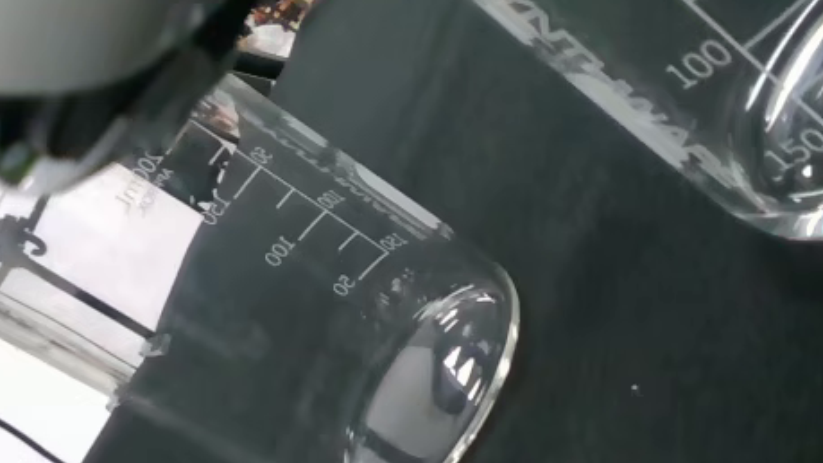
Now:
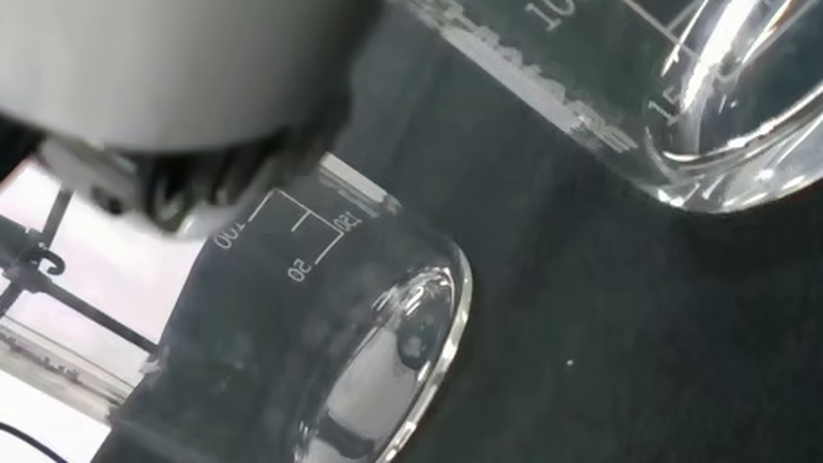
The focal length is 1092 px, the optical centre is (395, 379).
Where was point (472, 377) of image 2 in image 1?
[529, 393]
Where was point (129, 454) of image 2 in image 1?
[136, 442]
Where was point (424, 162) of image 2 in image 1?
[445, 171]
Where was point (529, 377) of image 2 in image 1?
[594, 396]
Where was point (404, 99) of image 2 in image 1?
[413, 103]
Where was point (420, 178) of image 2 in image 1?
[444, 187]
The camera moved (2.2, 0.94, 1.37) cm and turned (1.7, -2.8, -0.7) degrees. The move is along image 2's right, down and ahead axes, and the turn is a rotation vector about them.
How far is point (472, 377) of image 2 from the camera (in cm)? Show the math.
Match in image 1: (529, 393)
Lens distortion: small
Corrected for the turn = (529, 393) rotated by (-1.7, 2.8, 0.7) degrees = (583, 428)
Shift in x = 583 - 472 = 111 px
Pixels from centre = 583 - 395 = 188 px
Depth = (focal length × move right - pixels from centre × move ahead) / shift = (1092 × 2.2 - 188 × 1.37) / 111 = (2402.4 - 257.56) / 111 = 2144.84 / 111 = 19.3 cm
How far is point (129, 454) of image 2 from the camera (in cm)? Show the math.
Match in image 1: (136, 442)
Lens distortion: small
Corrected for the turn = (136, 442) rotated by (-1.7, 2.8, 0.7) degrees = (190, 471)
Shift in x = 190 - 129 = 61 px
Pixels from centre = 190 - 395 = -205 px
Depth = (focal length × move right - pixels from centre × move ahead) / shift = (1092 × 2.2 - (-205) × 1.37) / 61 = (2402.4 - (-280.85)) / 61 = 2683.25 / 61 = 44.0 cm
